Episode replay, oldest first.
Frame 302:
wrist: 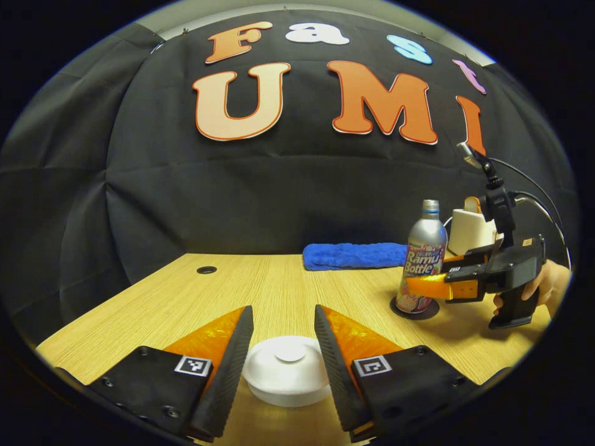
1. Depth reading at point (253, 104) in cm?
The depth is 48.0 centimetres.
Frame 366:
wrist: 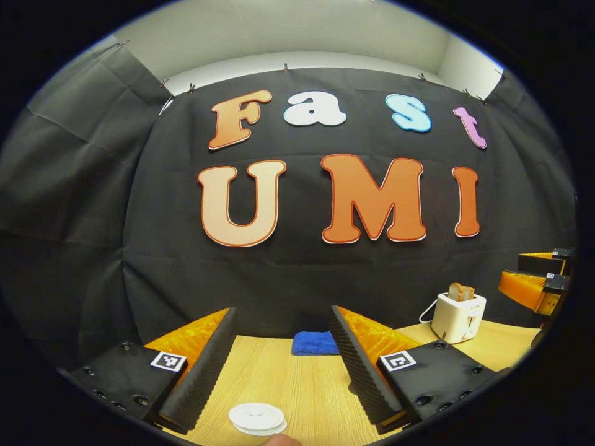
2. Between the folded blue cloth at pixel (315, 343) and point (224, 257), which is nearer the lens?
Going with the folded blue cloth at pixel (315, 343).
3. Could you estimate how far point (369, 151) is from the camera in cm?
59.1 centimetres.
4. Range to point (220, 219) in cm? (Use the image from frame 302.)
Its depth is about 57.5 centimetres.
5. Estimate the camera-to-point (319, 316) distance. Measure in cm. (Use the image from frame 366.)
Point (319, 316) sits about 59.2 centimetres away.
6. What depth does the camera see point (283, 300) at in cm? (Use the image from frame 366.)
It's roughly 60.1 centimetres from the lens.
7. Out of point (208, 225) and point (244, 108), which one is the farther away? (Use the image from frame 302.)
That would be point (208, 225).
